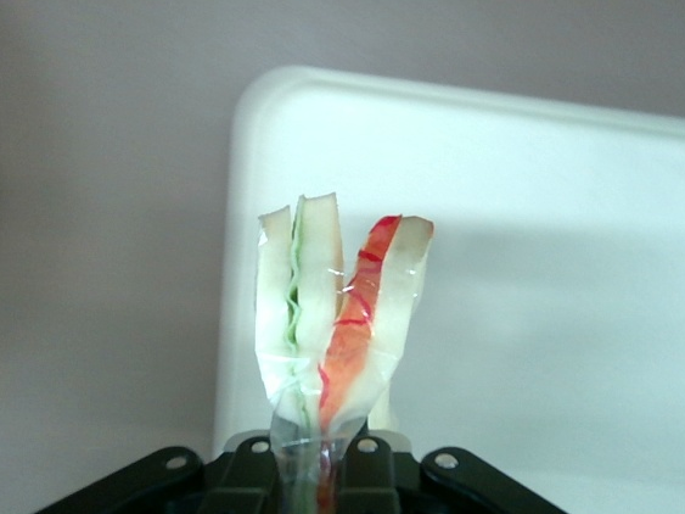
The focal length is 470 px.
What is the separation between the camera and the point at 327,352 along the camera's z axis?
0.418 ft

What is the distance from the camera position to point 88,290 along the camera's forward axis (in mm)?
291

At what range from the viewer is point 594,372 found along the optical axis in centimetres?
27.0

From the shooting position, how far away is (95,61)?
25.9cm

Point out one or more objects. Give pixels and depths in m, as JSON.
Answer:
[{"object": "sandwich", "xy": [336, 325], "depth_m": 0.129}]

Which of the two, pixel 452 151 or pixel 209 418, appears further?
pixel 209 418

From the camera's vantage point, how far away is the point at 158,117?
0.262 meters

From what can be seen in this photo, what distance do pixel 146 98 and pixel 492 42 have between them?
0.608 ft

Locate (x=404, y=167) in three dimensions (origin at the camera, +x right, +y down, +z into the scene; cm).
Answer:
(3.4, -4.8, 25.4)

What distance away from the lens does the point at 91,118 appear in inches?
10.49

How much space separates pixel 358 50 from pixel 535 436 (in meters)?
0.247

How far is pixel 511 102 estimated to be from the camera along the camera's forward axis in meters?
0.241

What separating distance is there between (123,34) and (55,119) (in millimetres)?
62

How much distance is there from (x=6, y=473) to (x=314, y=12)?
0.355 m

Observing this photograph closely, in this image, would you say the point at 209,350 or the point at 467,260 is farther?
the point at 209,350

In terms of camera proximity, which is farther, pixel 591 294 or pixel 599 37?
pixel 591 294

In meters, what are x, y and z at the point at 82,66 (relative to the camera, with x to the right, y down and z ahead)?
(-0.140, -0.103, 0.260)

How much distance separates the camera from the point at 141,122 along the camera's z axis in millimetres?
264
